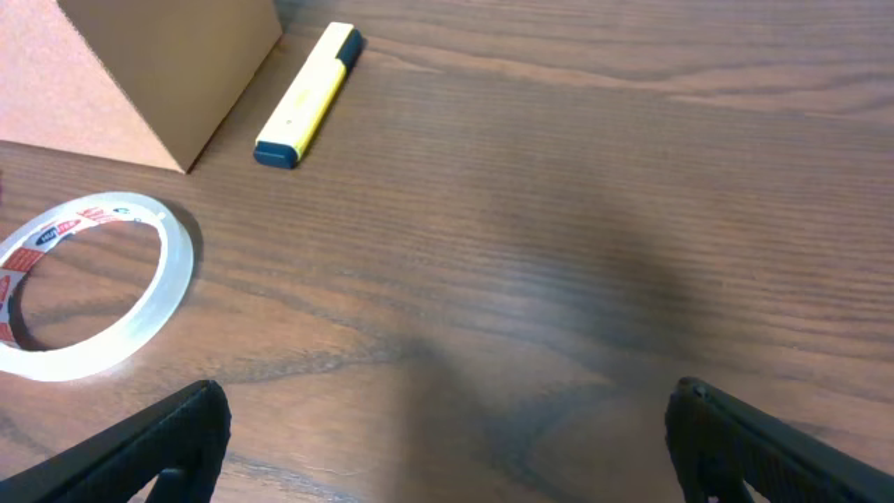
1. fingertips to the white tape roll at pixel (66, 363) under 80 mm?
no
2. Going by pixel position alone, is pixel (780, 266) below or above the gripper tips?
above
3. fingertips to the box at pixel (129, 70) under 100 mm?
no
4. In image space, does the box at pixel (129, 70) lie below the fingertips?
no
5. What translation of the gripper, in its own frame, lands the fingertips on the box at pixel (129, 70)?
left by 142 mm, then up by 61 mm, then forward by 144 mm
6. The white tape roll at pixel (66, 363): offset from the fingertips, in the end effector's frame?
left by 158 mm, then down by 51 mm, then forward by 78 mm
